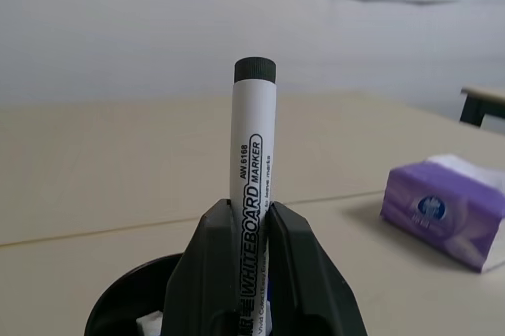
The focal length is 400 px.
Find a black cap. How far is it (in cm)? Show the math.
Position in the image: (255, 67)
Edge pixels: (235, 70), (275, 70)
Apparent size = 275 - 235 = 40 px
True size: about 1.2 cm
Distance = focal length * true size / apparent size = 400 * 1.2 / 40 = 12.0 cm
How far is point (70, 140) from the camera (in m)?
0.624
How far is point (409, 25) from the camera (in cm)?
133.1
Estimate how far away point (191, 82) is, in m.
1.109
